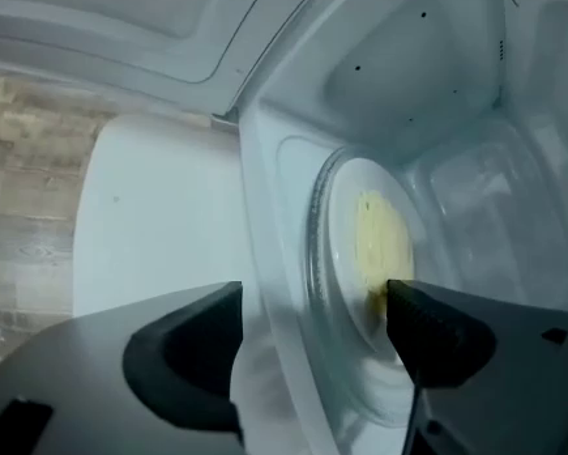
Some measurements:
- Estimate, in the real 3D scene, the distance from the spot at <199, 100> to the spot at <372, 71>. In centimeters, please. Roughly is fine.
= 12
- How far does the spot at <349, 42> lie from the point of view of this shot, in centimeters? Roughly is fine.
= 7
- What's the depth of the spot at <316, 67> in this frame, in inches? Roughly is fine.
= 4
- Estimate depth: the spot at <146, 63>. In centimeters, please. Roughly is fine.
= 8
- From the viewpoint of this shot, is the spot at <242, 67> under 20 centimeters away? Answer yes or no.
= yes
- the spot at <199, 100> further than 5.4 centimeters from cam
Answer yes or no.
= yes
